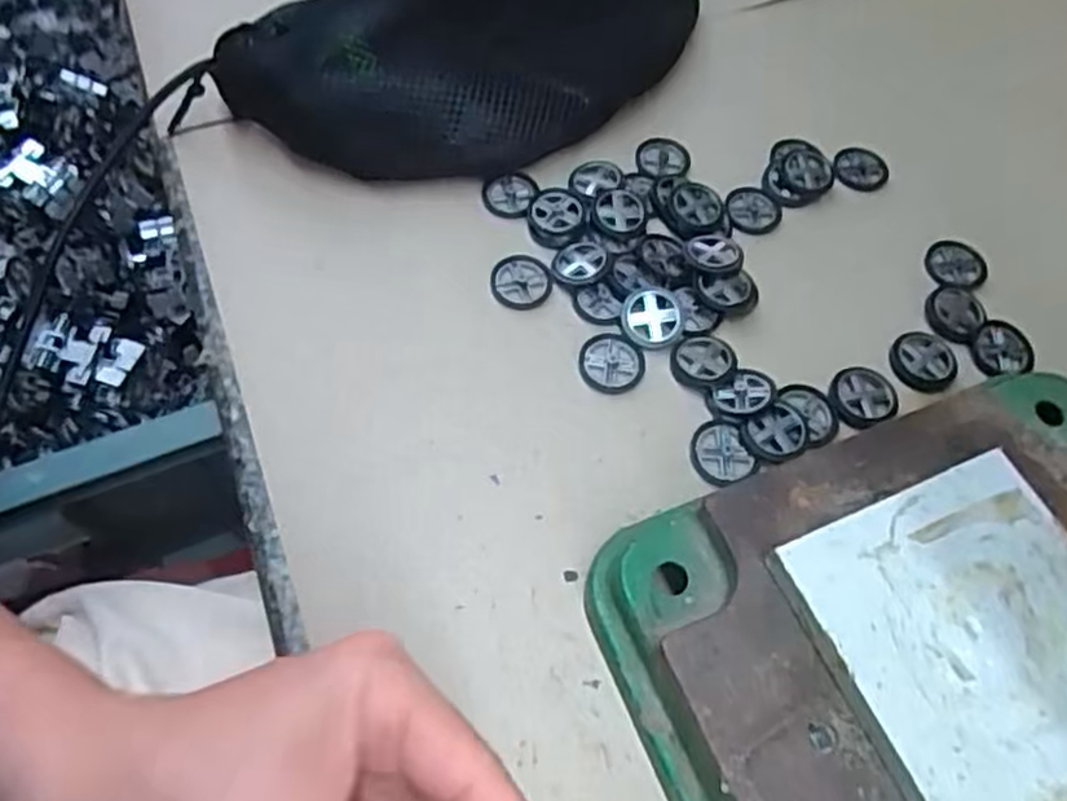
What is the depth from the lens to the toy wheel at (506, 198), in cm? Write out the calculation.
Opposite edges: (481, 193), (539, 193)
Physical size across the view ≈ 2.8 cm
Size in the image = 539 − 481 = 58 px
Focal length ≈ 850 px
Depth = focal length × physical size / size in the image = 850 × 2.8 / 58 = 41.0 cm
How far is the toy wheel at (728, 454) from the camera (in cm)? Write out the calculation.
Opposite edges: (703, 423), (735, 482)
Physical size across the view ≈ 2.7 cm
Size in the image = √((735 − 703)² + (482 − 423)²) = 67 px
Depth = focal length × physical size / size in the image = 850 × 2.7 / 67 = 34.3 cm
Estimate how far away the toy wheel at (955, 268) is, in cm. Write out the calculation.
Opposite edges: (924, 265), (987, 265)
Physical size across the view ≈ 3.0 cm
Size in the image = 987 − 924 = 63 px
Depth = focal length × physical size / size in the image = 850 × 3.0 / 63 = 40.5 cm
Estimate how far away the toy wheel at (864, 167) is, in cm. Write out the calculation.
Opposite edges: (832, 170), (889, 170)
Physical size across the view ≈ 2.9 cm
Size in the image = 889 − 832 = 57 px
Depth = focal length × physical size / size in the image = 850 × 2.9 / 57 = 43.2 cm
